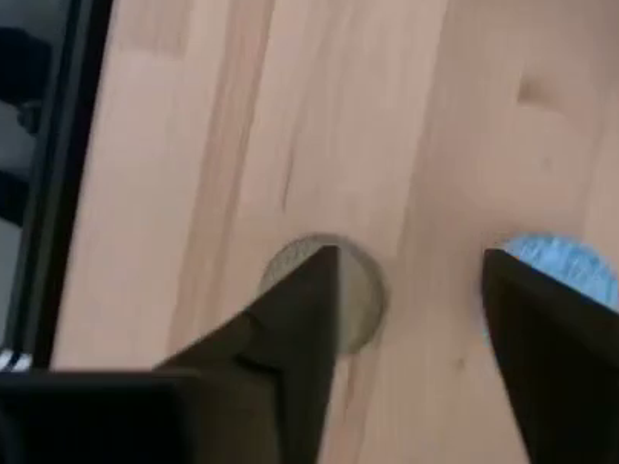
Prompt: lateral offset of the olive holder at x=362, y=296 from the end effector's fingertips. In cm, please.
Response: My estimate is 1.6 cm to the left.

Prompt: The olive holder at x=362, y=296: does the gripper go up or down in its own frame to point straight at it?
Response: Shift down.

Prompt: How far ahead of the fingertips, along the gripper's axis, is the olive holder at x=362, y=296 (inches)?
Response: Looks like 5.4 in.

